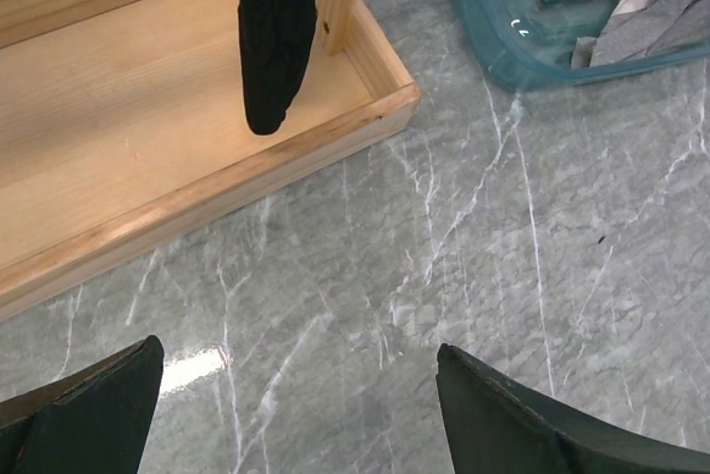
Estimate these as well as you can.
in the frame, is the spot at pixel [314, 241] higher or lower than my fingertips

In the frame, the spot at pixel [314, 241] appears higher than the fingertips.

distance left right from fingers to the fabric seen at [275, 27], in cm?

1.8 cm left to line up with the fabric seen at [275, 27].

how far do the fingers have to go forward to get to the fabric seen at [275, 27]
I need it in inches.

About 7.0 in along the axis.

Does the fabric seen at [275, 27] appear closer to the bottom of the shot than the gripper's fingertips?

No.

